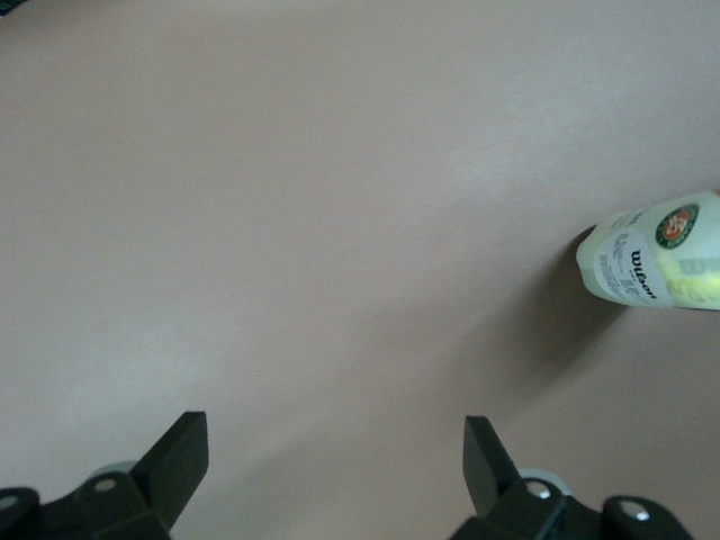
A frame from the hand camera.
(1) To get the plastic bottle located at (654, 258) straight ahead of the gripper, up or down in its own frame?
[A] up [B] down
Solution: A
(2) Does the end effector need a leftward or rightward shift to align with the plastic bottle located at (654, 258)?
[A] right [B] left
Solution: A
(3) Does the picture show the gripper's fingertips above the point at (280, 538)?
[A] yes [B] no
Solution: A
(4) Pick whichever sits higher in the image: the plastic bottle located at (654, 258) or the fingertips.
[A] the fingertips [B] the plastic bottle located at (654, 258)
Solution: B
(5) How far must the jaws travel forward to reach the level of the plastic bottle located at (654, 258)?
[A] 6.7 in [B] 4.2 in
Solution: B
